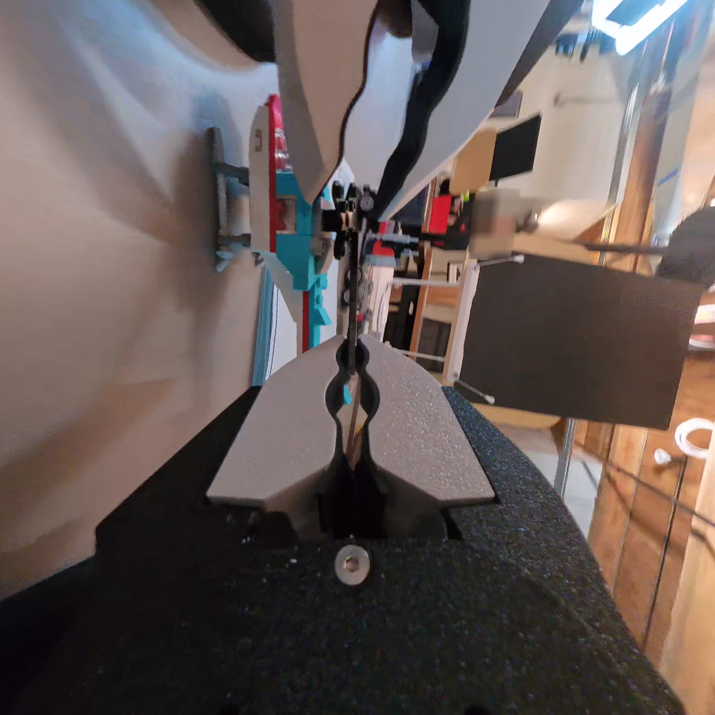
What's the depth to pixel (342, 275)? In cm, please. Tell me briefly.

The depth is 32.6 cm.

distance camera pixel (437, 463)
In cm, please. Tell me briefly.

7.2 cm.

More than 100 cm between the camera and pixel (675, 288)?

No

